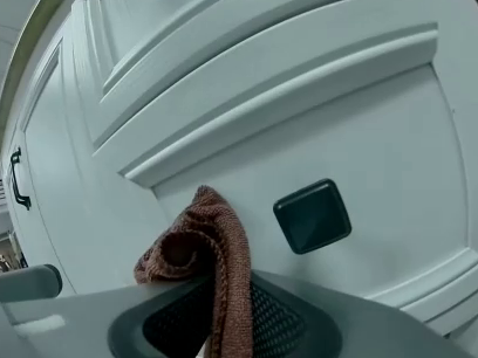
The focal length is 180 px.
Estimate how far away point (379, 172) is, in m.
0.079
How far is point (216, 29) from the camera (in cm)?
8.4
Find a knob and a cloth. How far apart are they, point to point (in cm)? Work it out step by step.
Knob: pixel (314, 217), depth ≈ 7.7 cm
Cloth: pixel (234, 294), depth ≈ 8.3 cm
Gap in the image plane ≈ 5.6 cm
Depth gap = 8.3 - 7.7 = 0.6 cm
Distance = sqrt(gap in the image plane^2 + depth gap^2) = sqrt(5.6^2 + 0.6^2) = 5.6 cm
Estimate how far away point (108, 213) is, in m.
0.137
